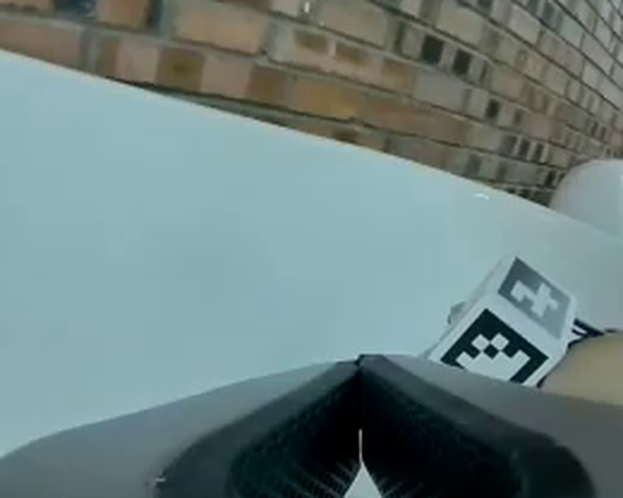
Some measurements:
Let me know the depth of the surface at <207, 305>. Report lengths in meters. 0.437
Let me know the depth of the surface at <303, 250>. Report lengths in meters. 0.468
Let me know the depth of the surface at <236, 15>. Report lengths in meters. 0.354
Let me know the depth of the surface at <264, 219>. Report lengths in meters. 0.431
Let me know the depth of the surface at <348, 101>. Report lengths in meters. 0.473
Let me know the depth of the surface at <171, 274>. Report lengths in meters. 0.403
